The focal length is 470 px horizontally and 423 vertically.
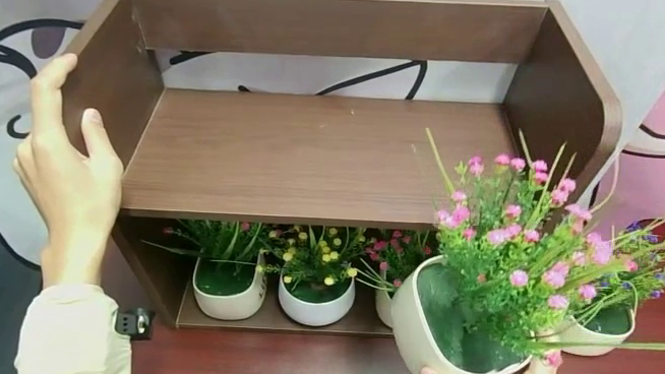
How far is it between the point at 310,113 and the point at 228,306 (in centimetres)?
27.5

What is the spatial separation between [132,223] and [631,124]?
55.5 cm

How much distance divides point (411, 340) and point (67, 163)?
287 mm

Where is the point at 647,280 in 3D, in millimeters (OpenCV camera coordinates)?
(339, 112, 503)

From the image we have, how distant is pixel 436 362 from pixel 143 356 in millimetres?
406

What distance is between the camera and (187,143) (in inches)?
18.90

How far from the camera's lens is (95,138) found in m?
0.368

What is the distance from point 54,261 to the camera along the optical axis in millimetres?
331

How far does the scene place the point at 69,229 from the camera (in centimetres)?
33.1

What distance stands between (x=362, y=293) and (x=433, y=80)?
0.293 m

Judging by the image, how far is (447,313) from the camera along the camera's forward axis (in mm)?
350

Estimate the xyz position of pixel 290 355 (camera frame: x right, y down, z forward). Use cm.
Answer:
(-5.5, 24.2, 58.7)

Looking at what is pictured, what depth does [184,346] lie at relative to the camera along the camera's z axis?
583mm

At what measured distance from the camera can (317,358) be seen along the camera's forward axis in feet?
1.912

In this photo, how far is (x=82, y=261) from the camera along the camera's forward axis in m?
0.331

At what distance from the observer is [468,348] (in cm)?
33.5

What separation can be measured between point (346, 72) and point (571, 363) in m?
0.482

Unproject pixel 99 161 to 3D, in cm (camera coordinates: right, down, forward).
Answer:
(-17.1, -2.0, 35.4)
